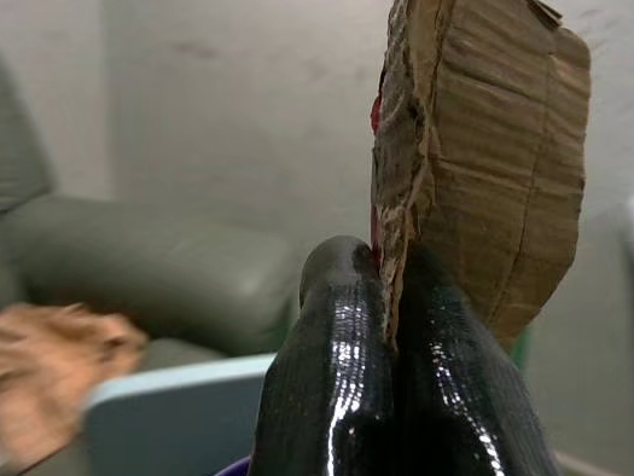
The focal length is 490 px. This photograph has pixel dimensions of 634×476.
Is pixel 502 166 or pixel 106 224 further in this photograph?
pixel 106 224

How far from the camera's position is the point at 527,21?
12.7cm

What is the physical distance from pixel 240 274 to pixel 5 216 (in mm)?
479

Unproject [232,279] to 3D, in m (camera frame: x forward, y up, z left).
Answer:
(0.837, -0.071, 0.142)

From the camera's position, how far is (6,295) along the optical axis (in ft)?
2.896

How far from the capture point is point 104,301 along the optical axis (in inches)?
34.17

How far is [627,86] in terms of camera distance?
87.8 centimetres

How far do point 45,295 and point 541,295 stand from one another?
3.138ft

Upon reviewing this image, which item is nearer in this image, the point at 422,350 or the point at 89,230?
the point at 422,350

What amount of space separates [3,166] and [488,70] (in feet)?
3.410

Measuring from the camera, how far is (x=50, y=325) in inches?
32.74

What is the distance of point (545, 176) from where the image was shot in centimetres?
12.8

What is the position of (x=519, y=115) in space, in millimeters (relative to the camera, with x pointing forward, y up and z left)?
(125, 32, -54)

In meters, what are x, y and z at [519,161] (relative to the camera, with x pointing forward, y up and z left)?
(0.126, 0.020, -0.054)

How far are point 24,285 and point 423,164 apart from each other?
3.325 feet

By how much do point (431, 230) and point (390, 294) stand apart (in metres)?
0.057

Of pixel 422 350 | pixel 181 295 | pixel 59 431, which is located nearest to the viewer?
pixel 422 350

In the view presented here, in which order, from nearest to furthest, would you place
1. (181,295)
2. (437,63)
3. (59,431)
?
(437,63), (59,431), (181,295)

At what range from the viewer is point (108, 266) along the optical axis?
87.4cm

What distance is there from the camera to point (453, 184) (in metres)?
0.121

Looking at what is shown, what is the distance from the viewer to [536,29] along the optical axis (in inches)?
5.06

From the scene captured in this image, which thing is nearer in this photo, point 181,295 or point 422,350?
point 422,350

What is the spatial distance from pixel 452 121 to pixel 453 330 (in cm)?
7.1
